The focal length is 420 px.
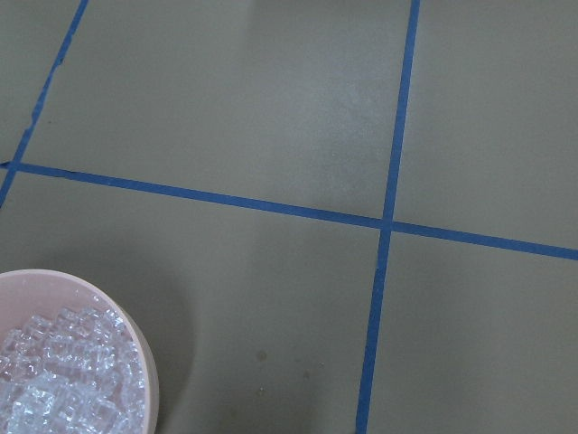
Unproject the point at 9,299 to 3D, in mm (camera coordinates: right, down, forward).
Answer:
(-232, 70, 344)

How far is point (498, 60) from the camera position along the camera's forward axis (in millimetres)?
464

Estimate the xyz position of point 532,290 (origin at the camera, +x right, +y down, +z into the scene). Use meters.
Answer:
(0.224, 0.069, 0.386)

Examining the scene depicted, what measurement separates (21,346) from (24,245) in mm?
112

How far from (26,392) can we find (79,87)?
0.329 m

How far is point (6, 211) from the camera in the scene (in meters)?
0.440

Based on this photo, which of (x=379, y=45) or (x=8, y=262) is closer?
(x=8, y=262)

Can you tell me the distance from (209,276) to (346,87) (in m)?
0.253

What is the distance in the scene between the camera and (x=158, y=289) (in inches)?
15.93

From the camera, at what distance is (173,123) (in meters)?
0.461

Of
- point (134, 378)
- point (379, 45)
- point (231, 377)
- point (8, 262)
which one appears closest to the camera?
point (134, 378)

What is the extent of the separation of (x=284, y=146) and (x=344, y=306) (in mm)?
177

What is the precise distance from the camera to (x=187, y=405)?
0.371 meters

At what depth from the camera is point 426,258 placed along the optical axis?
400mm

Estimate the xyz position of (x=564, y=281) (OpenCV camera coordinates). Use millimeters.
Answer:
(255, 61, 387)

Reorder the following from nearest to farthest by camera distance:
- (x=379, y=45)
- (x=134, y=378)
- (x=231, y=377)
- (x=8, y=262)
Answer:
(x=134, y=378), (x=231, y=377), (x=8, y=262), (x=379, y=45)

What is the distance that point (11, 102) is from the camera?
18.97 inches

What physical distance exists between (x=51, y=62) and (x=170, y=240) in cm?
27.5

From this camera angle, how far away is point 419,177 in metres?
0.426

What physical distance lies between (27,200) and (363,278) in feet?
1.179

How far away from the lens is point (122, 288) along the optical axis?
40.7 centimetres

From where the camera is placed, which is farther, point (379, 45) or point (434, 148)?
point (379, 45)

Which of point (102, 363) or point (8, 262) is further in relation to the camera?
point (8, 262)
